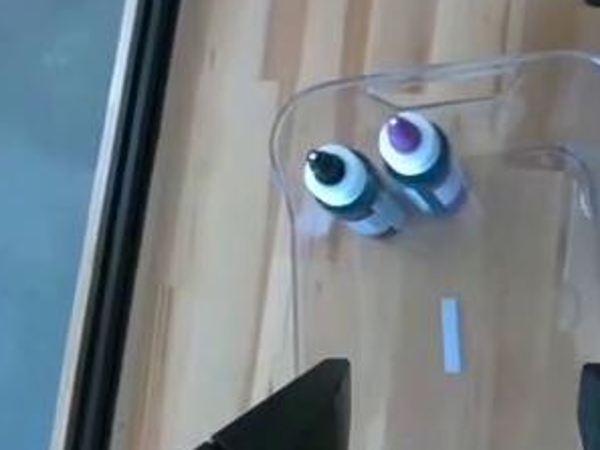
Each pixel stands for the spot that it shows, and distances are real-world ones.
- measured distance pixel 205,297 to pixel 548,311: 222 millimetres
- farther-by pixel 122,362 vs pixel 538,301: 91 millimetres
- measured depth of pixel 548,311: 363 millimetres
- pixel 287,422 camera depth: 79 millimetres
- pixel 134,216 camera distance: 471 millimetres
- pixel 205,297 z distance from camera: 447 millimetres
